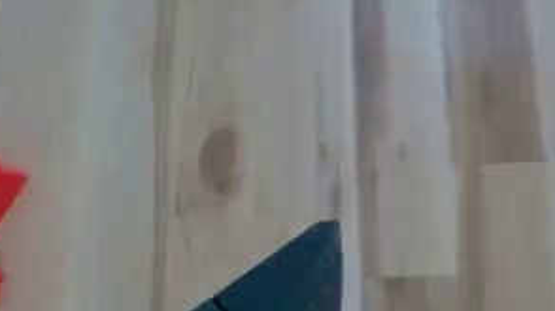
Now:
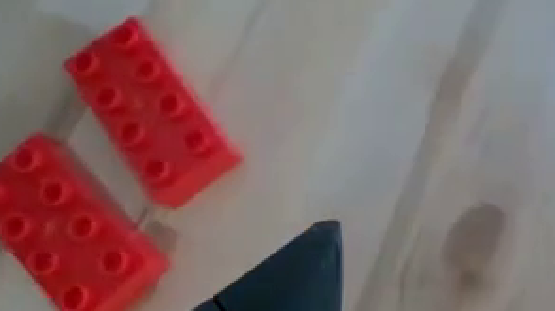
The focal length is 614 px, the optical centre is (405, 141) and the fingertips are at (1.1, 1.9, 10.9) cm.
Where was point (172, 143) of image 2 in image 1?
out of view
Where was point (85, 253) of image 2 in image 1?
out of view
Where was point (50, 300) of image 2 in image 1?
out of view
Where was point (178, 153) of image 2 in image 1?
out of view
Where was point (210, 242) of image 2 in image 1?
[29, 246]
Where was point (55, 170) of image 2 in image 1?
out of view
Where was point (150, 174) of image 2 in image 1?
out of view
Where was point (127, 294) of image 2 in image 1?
out of view
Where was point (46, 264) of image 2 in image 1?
out of view
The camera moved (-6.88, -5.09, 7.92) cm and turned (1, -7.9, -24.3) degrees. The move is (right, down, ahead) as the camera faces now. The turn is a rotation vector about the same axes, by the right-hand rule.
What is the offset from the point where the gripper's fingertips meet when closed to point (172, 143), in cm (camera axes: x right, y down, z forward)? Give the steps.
In image 1: out of view, so can't triangulate
Depth by eye ~ 20.9 cm
Right of the camera = (x - centre x) * depth / focal length = (172 - 405) * 20.9 / 614 = -7.9 cm
Down from the camera = (y - centre y) * depth / focal length = (143 - 141) * 20.9 / 614 = 0.1 cm
Offset = (right, down, depth) - fingertips = (-7.9, 0.1, 20.9) - (1.1, 1.9, 10.9) = (-9.0, -1.8, 10.0) cm
Would closing now pinch that exact spot? no
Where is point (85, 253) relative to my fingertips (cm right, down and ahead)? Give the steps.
In image 1: out of view, so can't triangulate
Depth by eye ~ 19.8 cm
Right of the camera = (x - centre x) * depth / focal length = (85 - 405) * 19.8 / 614 = -10.3 cm
Down from the camera = (y - centre y) * depth / focal length = (253 - 141) * 19.8 / 614 = 3.6 cm
Offset = (right, down, depth) - fingertips = (-10.3, 3.6, 19.8) - (1.1, 1.9, 10.9) = (-11.4, 1.7, 8.9) cm
Would closing now pinch that exact spot? no
